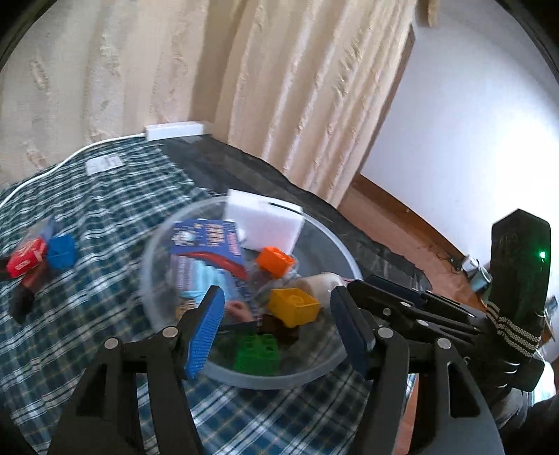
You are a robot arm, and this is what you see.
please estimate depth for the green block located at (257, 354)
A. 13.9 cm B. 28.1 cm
A
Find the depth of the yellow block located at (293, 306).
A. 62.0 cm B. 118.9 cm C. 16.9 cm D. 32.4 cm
C
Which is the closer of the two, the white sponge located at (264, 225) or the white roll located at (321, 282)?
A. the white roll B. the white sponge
A
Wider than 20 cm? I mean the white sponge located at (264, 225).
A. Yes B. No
B
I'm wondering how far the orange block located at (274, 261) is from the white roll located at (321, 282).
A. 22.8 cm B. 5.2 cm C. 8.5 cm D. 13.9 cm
B
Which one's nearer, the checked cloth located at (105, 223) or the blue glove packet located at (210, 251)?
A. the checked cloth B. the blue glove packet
B
